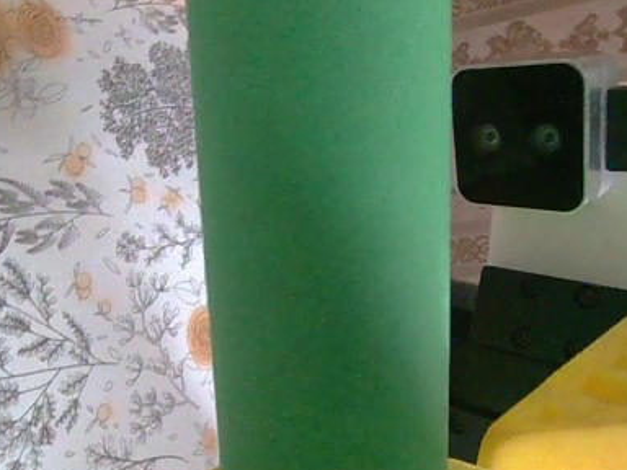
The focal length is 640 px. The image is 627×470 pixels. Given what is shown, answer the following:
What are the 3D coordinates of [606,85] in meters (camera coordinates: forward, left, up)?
(0.165, -0.077, 0.039)

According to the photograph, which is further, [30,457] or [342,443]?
[30,457]

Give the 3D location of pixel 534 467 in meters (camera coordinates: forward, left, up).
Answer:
(0.102, -0.036, -0.038)

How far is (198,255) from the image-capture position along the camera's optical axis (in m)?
0.417

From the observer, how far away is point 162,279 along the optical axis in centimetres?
38.3

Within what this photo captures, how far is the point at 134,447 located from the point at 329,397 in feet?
1.048

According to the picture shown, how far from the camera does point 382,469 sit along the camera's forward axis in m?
0.064

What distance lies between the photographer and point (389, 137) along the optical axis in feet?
0.198

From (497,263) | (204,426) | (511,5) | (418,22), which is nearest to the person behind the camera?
(418,22)

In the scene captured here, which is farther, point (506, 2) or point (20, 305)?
point (506, 2)

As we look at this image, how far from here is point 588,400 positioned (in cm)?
11.0

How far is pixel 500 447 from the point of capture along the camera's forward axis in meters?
0.102

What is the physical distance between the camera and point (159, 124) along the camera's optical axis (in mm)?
395

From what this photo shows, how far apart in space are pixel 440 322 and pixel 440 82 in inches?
0.98

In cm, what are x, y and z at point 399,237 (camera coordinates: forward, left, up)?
(6.2, -0.8, 0.0)

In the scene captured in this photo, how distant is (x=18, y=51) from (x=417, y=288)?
0.302 meters

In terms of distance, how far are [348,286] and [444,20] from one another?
0.028 metres

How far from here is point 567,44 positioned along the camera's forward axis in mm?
674

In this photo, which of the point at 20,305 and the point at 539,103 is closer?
the point at 539,103

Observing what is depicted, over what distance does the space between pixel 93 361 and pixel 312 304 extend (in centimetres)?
29.8

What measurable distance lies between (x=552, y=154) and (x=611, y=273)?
1.46 inches

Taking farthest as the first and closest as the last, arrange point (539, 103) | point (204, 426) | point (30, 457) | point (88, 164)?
point (204, 426)
point (88, 164)
point (30, 457)
point (539, 103)

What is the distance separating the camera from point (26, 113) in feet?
1.015
